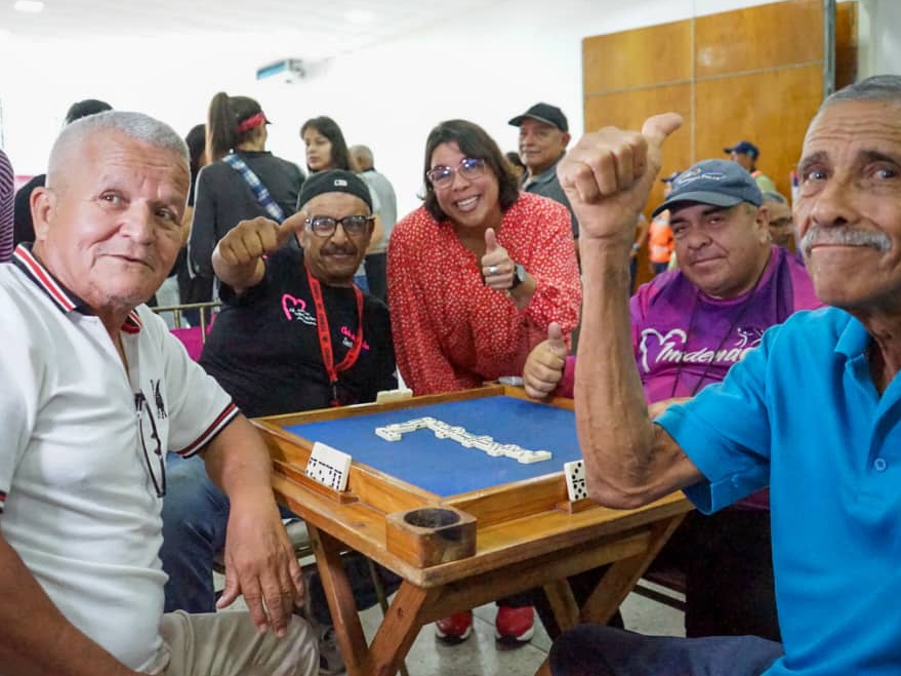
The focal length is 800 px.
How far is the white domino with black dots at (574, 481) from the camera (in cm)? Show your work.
Edges: (572, 460), (579, 501)
Real size: about 7.1 cm
Size in the image = sqrt((579 - 572)^2 + (501 - 460)^2) = 42 px
Depth = focal length * real size / size in the image = 800 * 7.1 / 42 = 135.2 cm
